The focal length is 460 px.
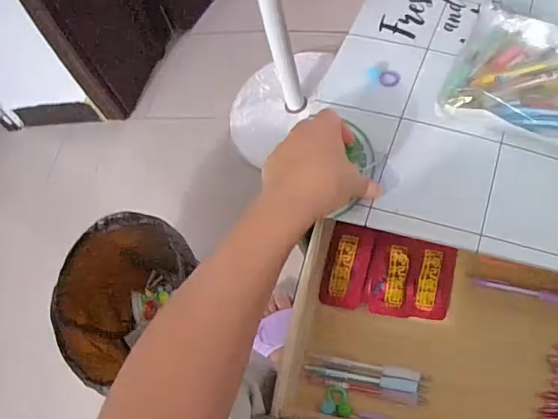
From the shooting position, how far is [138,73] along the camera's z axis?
3.895 ft

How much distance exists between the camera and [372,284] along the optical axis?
491 mm

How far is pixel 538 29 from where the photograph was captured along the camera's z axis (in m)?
0.433

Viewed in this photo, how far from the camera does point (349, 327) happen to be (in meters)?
0.485

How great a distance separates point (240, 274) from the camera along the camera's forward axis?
11.33 inches

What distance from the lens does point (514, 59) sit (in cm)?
42.5

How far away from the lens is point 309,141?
35.0 cm
